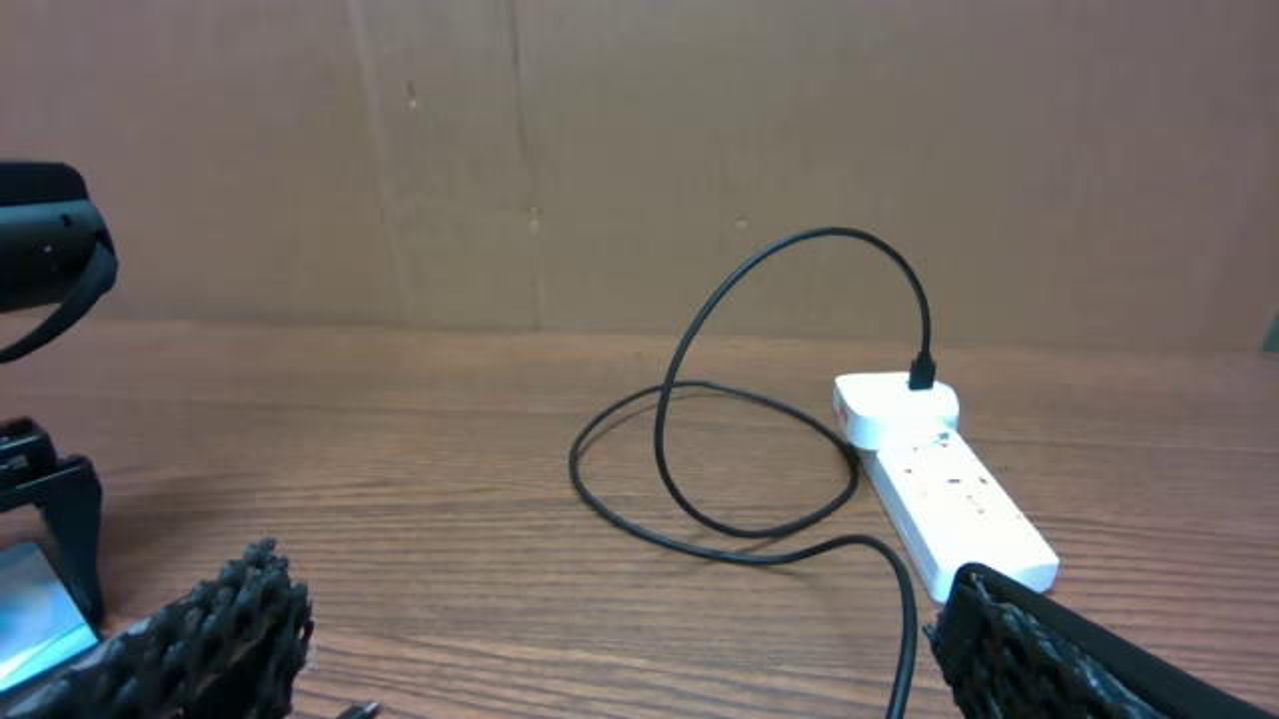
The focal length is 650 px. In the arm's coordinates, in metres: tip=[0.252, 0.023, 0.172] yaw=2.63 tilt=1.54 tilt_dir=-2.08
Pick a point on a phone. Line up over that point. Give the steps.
Phone: at (46, 632)
Where the gripper would land: below the image
Offset right in the image: about -0.284 m
Offset up in the image: about 0.144 m
Image right, in the arm's axes = (cos(yaw), sin(yaw)) = (cos(2.63), sin(2.63)) = (-0.872, 0.490)
Image up, in the arm's axes = (-sin(yaw), cos(yaw)) = (-0.490, -0.872)
Move = offset right * image right + offset up * image up = -0.284 * (-0.872, 0.490) + 0.144 * (-0.490, -0.872) = (0.177, -0.265) m
Target = tip + move = (0.252, 0.023) + (0.177, -0.265) = (0.429, -0.242) m
Distance to move = sqrt(0.177^2 + (-0.265)^2) = 0.319 m
Lined up already (within 0.02 m)? 0.319 >= 0.02, so no
